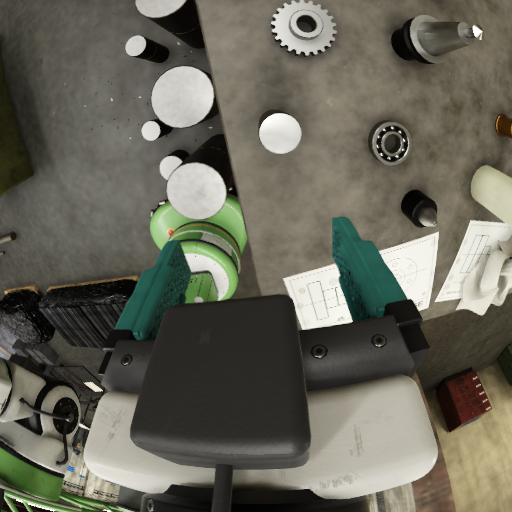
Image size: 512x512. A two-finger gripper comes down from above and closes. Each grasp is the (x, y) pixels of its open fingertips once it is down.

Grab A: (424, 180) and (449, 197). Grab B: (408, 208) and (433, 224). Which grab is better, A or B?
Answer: B

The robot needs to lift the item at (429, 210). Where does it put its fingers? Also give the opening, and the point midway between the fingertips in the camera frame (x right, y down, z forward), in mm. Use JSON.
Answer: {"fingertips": [[409, 232], [440, 196]], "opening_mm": 73, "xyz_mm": [244, -60, 305]}

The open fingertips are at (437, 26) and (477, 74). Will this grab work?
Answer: No

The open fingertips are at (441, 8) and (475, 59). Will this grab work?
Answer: Yes

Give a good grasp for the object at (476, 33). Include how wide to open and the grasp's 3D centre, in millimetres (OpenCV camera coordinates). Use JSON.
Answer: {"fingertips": [[448, 12], [465, 57]], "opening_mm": 48, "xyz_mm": [190, -208, 115]}

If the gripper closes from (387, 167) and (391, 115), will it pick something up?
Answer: Yes

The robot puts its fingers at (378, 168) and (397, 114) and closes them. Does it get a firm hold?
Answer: Yes

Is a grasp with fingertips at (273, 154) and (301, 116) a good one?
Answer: Yes

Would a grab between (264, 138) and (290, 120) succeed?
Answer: No

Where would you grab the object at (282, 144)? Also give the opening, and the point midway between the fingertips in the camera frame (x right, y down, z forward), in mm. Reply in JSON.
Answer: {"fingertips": [[252, 144], [302, 114]], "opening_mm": 61, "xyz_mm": [22, -129, 236]}

